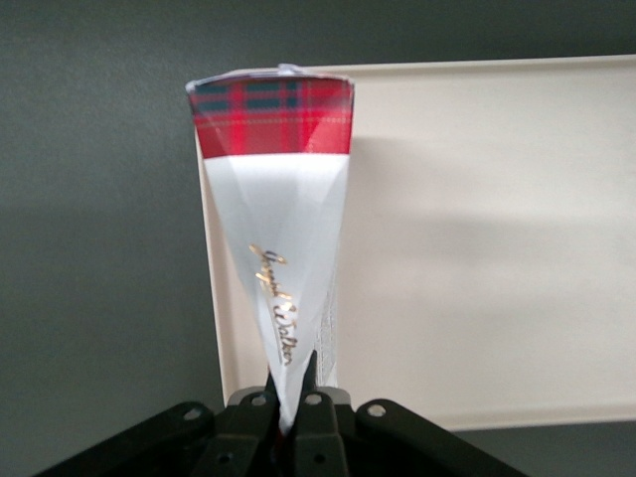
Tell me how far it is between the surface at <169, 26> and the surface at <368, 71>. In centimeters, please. Just about 13.1 cm.
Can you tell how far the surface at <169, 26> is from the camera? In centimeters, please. 24.5 cm from the camera.
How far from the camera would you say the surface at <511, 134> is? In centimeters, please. Its depth is about 26.4 cm.
